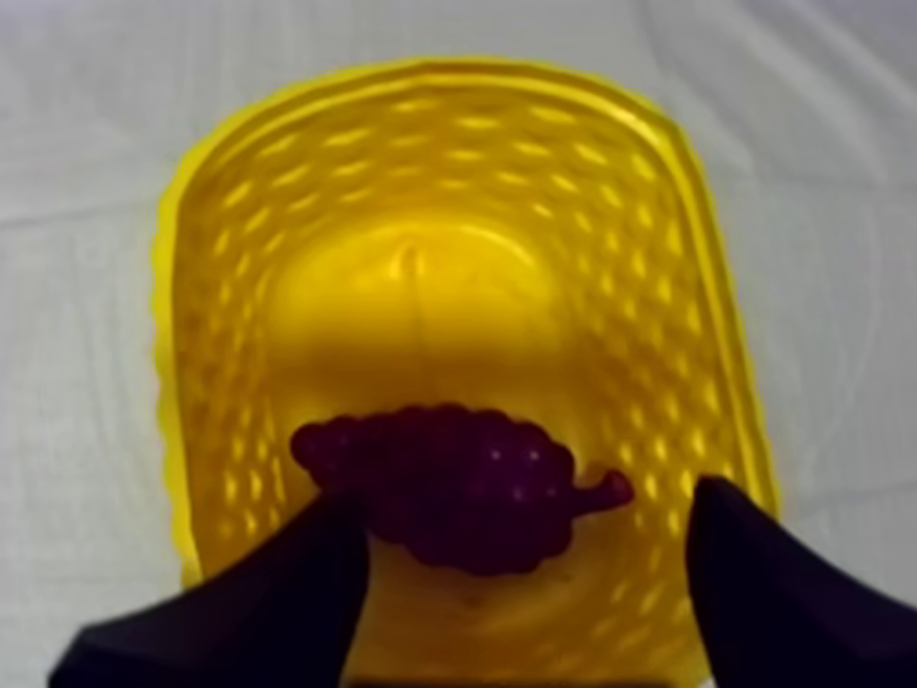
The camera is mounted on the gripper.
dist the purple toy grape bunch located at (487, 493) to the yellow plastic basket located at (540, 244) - 117 millimetres.
